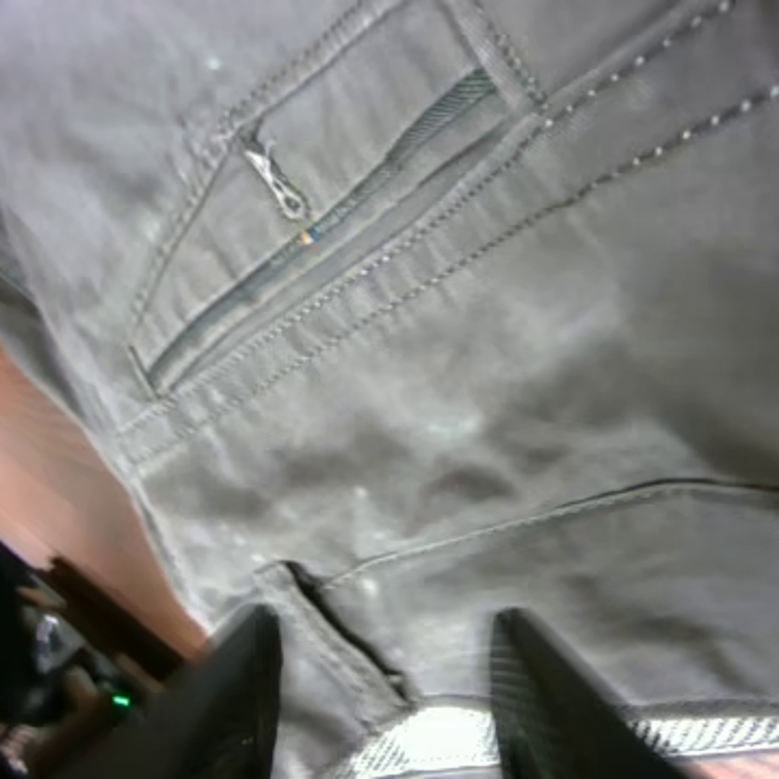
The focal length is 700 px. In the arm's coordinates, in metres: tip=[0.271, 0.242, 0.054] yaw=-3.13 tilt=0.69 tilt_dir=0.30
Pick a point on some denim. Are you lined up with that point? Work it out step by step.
Denim: at (632, 377)
Where the gripper would land if it went straight down: (565, 445)
Error right in the image ≈ 0.007 m
Error up in the image ≈ 0.015 m
Image right, in the arm's axes = (cos(yaw), sin(yaw)) = (cos(-3.13), sin(-3.13)) = (-1.000, -0.012)
Image up, in the arm's axes = (-sin(yaw), cos(yaw)) = (0.012, -1.000)
Move = error right × image right + error up × image up = 0.007 × (-1.000, -0.012) + 0.015 × (0.012, -1.000) = (-0.007, -0.015) m
Target = tip + move = (0.271, 0.242) + (-0.007, -0.015) = (0.264, 0.227) m
Distance to move = √((-0.007)² + (-0.015)²) = 0.017 m
Lined up (within 0.02 m)? 0.017 < 0.02, so yes
